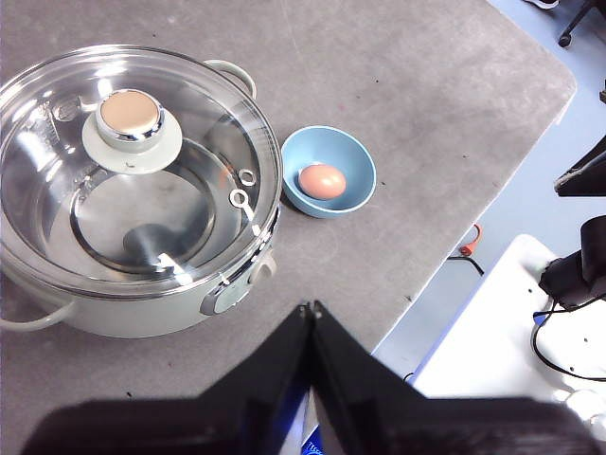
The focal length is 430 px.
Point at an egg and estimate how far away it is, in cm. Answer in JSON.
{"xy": [323, 181], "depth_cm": 50.9}
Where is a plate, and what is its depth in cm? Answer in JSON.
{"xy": [361, 167], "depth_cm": 53.2}
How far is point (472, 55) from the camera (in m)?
0.760
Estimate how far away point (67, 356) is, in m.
0.403
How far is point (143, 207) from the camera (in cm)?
43.2
